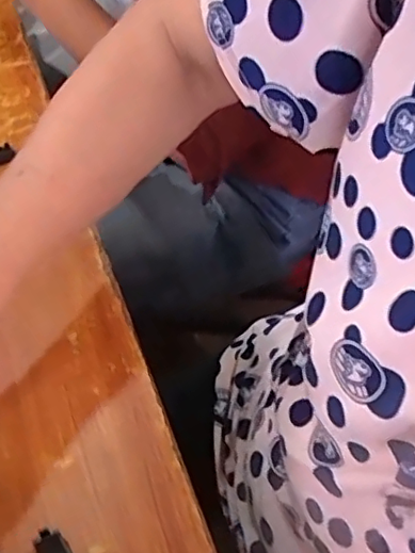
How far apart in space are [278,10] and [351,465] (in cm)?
21.6

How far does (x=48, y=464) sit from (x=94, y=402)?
50 millimetres

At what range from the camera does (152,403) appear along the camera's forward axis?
15.30 inches

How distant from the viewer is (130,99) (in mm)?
339

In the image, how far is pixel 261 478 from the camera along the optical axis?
0.398 m

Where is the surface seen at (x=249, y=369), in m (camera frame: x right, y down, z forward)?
(0.032, 0.078, 0.510)

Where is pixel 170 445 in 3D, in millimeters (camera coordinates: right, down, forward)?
(-24, 106, 374)

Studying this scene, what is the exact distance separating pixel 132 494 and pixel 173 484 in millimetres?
25

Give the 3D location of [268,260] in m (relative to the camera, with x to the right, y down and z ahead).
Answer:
(0.069, -0.016, 0.760)

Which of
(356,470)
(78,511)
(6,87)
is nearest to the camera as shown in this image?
(356,470)

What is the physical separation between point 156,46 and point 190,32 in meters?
0.020

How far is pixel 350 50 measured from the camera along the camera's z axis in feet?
0.925

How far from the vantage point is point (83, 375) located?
39.8 cm

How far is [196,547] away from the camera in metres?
0.335

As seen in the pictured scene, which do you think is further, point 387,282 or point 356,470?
point 356,470

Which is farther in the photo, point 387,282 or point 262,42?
point 262,42

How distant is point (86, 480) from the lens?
35.4 centimetres

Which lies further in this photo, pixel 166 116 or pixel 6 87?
pixel 6 87

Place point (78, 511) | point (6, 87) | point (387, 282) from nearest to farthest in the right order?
point (387, 282), point (78, 511), point (6, 87)

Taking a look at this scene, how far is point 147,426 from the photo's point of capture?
37.9 centimetres

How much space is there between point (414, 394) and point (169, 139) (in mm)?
208

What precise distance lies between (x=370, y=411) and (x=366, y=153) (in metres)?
0.110

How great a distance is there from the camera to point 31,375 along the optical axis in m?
0.393
